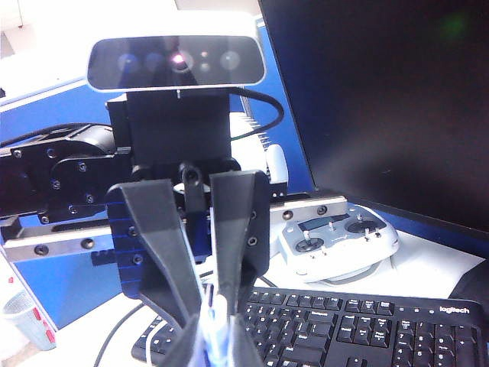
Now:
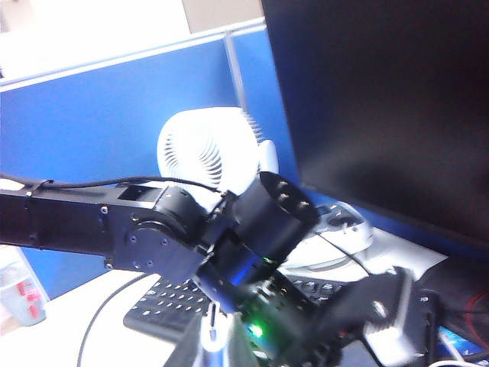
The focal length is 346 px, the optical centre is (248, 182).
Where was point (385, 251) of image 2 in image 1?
[413, 257]
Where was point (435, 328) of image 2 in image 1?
[483, 346]
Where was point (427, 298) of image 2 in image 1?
[467, 310]
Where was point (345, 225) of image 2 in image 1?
[367, 230]
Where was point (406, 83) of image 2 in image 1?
[429, 66]
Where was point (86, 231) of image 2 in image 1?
moved
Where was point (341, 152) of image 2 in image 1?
[357, 151]
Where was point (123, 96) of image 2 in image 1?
hidden
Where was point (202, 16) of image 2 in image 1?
hidden
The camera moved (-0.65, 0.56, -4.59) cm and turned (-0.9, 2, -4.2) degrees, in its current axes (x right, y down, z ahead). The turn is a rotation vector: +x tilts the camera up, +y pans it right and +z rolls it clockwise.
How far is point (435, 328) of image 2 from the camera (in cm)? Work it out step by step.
Match in image 1: (483, 346)
Lens distortion: small
Without the rotation = (483, 346) rotated by (0.9, -2, 4.2) degrees = (452, 352)
Disparity in y = 352 - 328 = 24 px
Pixels from centre = 352 - 182 = 170 px
Depth = (focal length · move down - pixels from centre · move ahead) / disparity = (346 · 0.56 - 170 · (-4.59)) / 24 = (193.76 - (-780.3)) / 24 = 974.06 / 24 = 40.6 cm
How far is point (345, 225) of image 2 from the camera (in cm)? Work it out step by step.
Match in image 1: (367, 230)
Lens distortion: small
Without the rotation = (367, 230) rotated by (0.9, -2, 4.2) degrees = (350, 232)
Disparity in y = 232 - 225 = 7 px, too small to triangulate
Depth by eye ≈ 57.6 cm
